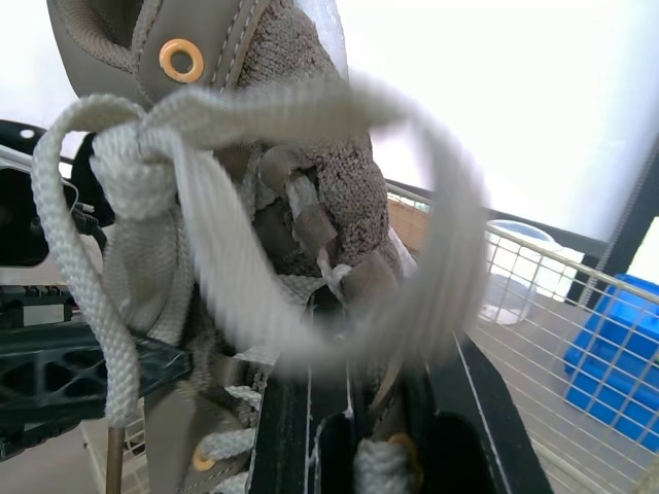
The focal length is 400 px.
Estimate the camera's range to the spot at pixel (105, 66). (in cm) around 10 centimetres
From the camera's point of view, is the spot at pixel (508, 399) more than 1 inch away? yes
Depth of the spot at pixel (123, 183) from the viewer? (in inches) around 3 inches
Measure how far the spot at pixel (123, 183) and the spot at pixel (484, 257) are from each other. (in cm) around 7 centimetres
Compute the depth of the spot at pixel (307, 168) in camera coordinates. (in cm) around 8 centimetres
